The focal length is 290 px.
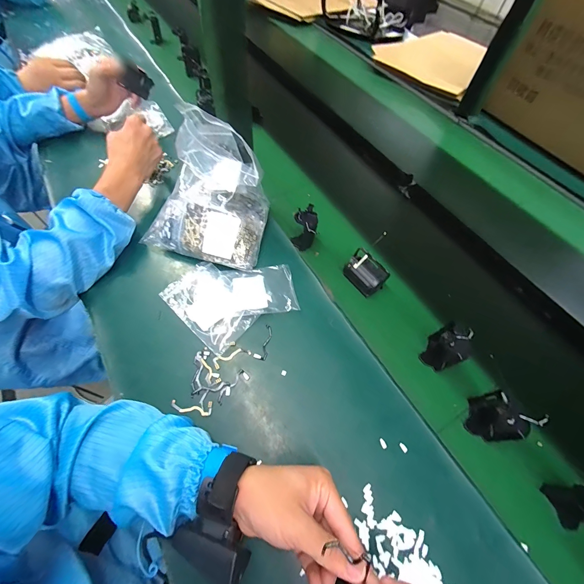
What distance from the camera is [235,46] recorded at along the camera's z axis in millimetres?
368

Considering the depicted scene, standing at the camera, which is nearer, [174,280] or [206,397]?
[206,397]

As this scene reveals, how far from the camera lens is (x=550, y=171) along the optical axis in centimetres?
76.4

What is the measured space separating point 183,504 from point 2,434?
18.2cm

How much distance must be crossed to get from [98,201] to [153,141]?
0.519 ft

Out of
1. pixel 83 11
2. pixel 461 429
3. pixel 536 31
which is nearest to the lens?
pixel 461 429

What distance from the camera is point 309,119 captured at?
748mm

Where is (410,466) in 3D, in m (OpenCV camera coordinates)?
(0.149, 0.219, 0.361)

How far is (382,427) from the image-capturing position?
0.38 metres

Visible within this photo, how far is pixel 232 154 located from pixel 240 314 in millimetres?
258

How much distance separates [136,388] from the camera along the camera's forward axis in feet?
1.28

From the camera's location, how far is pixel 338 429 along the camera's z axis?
0.38 meters

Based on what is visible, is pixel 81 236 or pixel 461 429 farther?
pixel 81 236

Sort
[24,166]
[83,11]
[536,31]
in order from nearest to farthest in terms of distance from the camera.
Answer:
1. [536,31]
2. [24,166]
3. [83,11]

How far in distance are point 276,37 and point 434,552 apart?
5.013ft

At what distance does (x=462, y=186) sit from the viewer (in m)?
0.91

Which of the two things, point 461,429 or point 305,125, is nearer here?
point 461,429

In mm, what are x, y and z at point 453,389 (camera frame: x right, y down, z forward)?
(239, 144, 424)

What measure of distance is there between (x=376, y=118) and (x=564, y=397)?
3.130ft

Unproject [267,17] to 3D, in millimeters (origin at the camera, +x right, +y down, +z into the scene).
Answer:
(-91, -1021, 1066)

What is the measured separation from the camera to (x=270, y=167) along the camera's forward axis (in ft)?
1.80

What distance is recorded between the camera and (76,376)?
65.6 centimetres

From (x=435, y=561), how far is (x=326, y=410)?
19.1 cm
